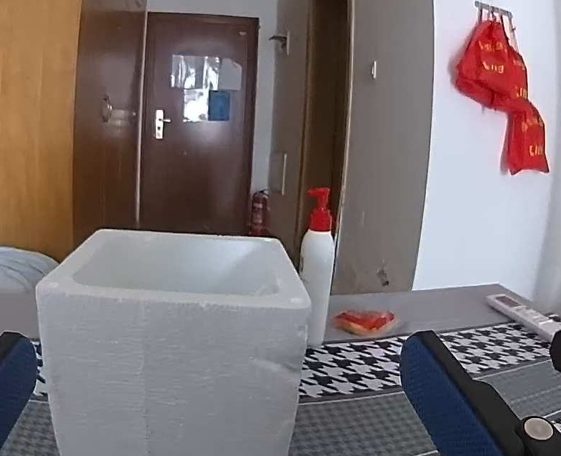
Pixel (371, 296) sits 0.742 m from the camera.
The distance of the white foam box near (174, 352) from pixel (371, 296) is about 0.527 m.
Of pixel (109, 144) and the white foam box near (174, 352), the shallower in depth is the white foam box near (174, 352).
Between pixel (522, 196) and pixel (527, 86), the one more in the foreground is pixel (527, 86).
Measured from the camera, pixel (495, 418) is 0.076 m away.
Pixel (457, 341) sits 0.582 m from the camera.
The camera's distance to pixel (459, 255) comes out to 1.677 m.
